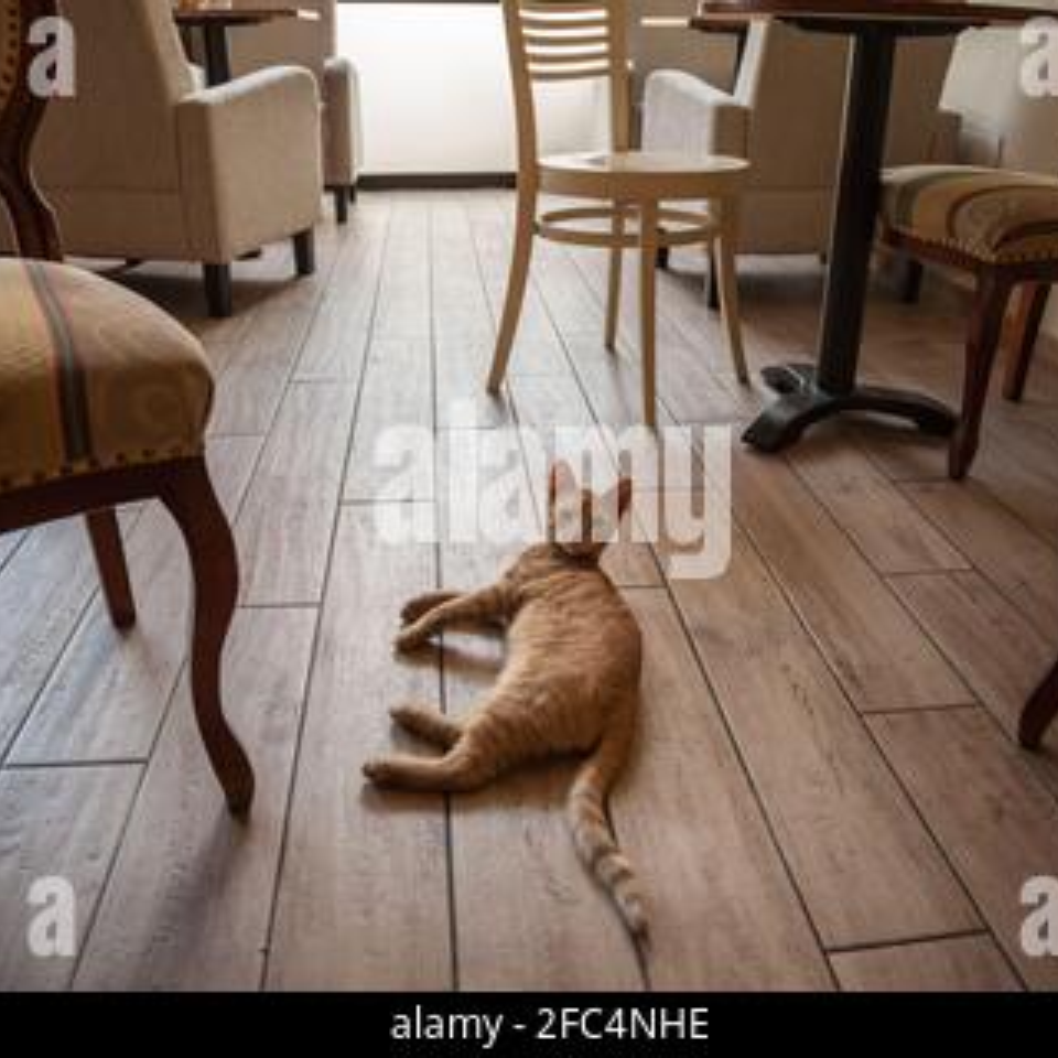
Say which is nearer to the lens: the chair seat cushion near (x=1023, y=216) or the cream fabric armchair near (x=788, y=140). Return JSON. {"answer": "chair seat cushion"}
What is the distance between the carved wooden chair leg near (x=209, y=619) and the cat lying on floor near (x=543, y=679), measured point to point? Give it in cm. Return JSON. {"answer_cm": 38}
What's the z-distance of the carved wooden chair leg near (x=209, y=619) from the camera? Give it in cm. Return JSON. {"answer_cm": 138}
how far away is the cat lying on floor from the camera in this shot
Give it in cm. Return JSON. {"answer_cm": 152}
